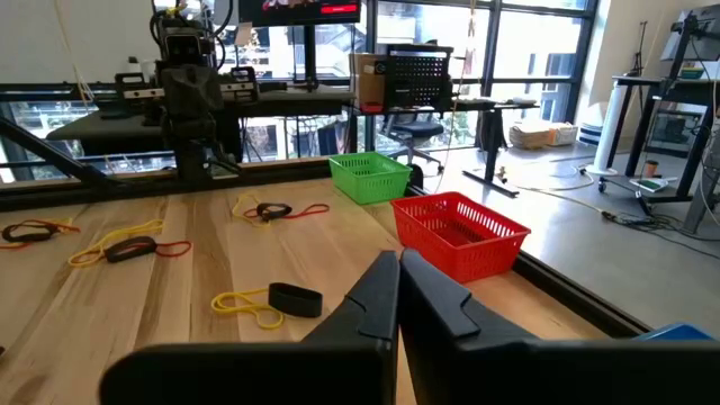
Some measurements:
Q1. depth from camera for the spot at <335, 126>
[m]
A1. 3.47

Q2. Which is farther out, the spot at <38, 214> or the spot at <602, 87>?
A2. spot at <602, 87>

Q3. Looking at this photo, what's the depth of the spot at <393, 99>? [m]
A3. 2.39

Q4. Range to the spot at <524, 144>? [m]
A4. 4.56

